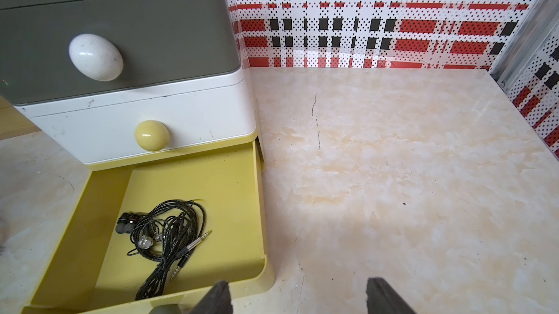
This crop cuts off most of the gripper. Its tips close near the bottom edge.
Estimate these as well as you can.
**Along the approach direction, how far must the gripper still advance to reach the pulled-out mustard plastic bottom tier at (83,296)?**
The pulled-out mustard plastic bottom tier at (83,296) is 80 mm ahead.

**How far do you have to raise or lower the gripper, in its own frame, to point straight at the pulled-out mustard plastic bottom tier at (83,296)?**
The gripper's vertical error to the pulled-out mustard plastic bottom tier at (83,296), expressed in its own frame, is 114 mm down.

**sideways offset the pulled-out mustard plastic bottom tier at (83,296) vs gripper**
Looks like 222 mm left.

